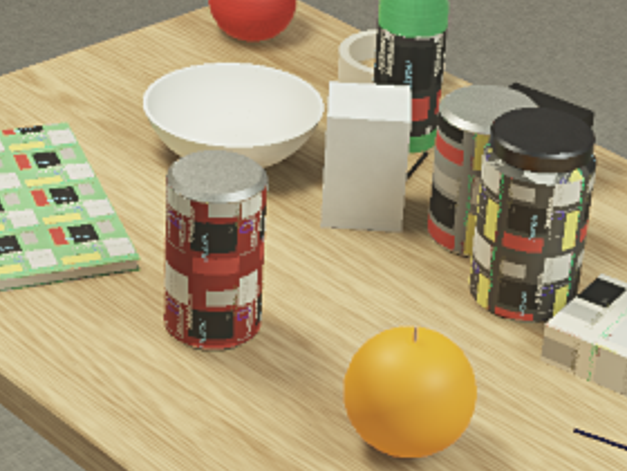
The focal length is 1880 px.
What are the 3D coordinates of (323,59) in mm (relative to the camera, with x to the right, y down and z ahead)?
(9, -155, 1650)

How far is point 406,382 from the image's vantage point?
1.131m

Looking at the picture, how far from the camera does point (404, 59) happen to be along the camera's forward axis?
146.8 cm

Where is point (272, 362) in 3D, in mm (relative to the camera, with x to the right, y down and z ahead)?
(-28, 84, 1256)

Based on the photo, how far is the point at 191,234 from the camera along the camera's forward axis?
47.81 inches

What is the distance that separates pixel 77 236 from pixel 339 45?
16.05 inches

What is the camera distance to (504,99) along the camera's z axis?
1360 mm

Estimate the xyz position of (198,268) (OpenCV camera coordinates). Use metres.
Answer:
(-0.075, 0.021, 1.225)

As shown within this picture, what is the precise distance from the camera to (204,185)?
1.209 metres

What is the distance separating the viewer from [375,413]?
1.138 metres

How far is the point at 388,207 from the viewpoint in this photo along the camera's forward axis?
139.5cm

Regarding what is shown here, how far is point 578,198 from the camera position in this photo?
126.3 cm

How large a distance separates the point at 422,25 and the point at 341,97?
0.370ft

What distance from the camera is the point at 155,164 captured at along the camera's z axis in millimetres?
1475
